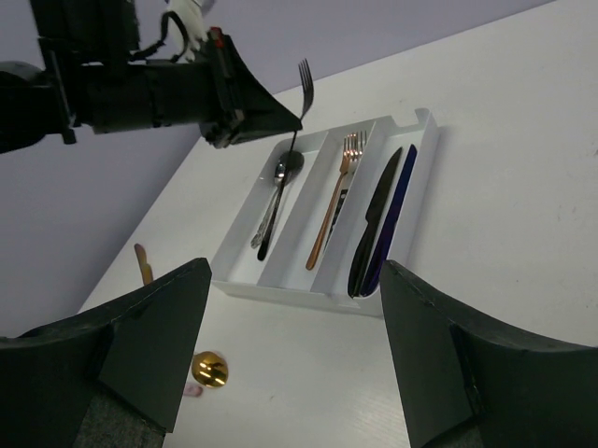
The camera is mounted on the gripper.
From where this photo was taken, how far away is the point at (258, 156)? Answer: 69.9 centimeters from the camera.
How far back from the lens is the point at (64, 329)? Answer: 7.6 centimeters from the camera.
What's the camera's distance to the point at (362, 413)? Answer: It's roughly 30.6 centimeters from the lens.
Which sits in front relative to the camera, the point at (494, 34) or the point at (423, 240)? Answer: It's the point at (423, 240).
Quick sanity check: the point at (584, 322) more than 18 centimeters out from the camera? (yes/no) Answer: yes
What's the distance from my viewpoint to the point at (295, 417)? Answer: Somewhere near 33.6 centimeters.
